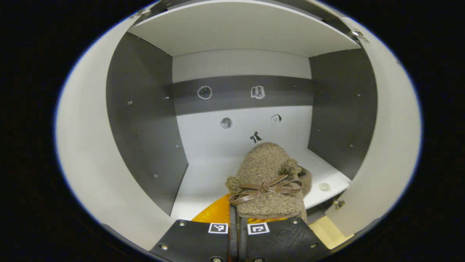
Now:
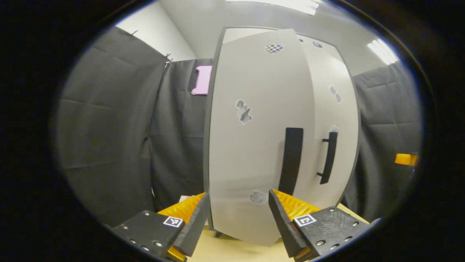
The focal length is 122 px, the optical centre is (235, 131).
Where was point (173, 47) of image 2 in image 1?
out of view
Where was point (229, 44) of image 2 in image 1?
out of view
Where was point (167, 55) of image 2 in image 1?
out of view
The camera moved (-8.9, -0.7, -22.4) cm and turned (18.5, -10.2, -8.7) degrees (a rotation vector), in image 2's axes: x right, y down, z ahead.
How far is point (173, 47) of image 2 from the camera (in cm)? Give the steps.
Same point in image 1: out of view, so can't triangulate
Depth by eye ≈ 118.9 cm
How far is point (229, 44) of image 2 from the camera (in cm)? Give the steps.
Same point in image 1: out of view, so can't triangulate
Depth by eye ≈ 33.9 cm
